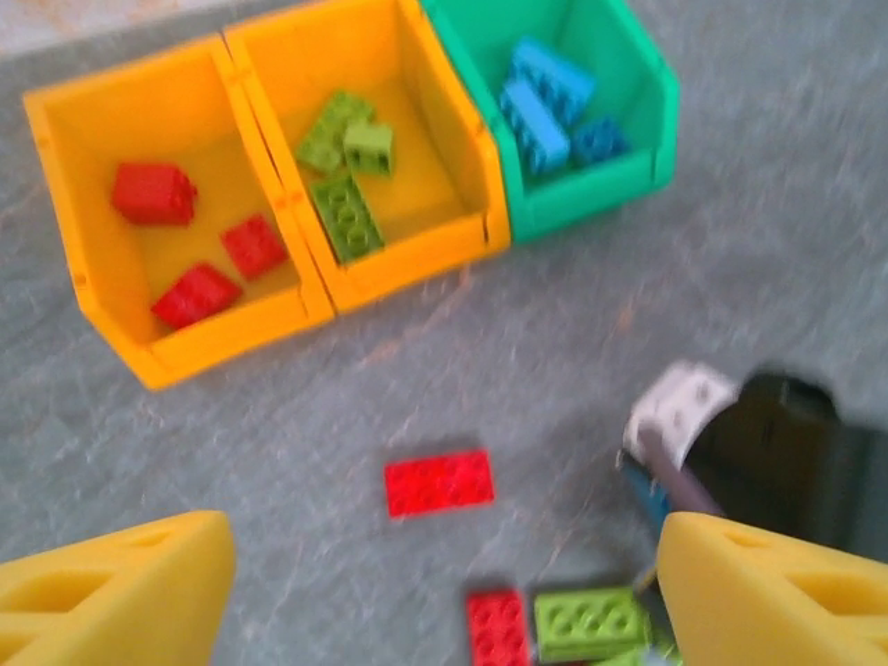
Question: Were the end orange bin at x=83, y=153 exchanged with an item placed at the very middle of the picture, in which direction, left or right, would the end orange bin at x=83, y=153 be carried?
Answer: right

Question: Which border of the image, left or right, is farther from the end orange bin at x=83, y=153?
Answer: right

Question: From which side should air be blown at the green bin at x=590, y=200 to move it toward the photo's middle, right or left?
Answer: right

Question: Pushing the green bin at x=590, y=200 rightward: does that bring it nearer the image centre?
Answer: no

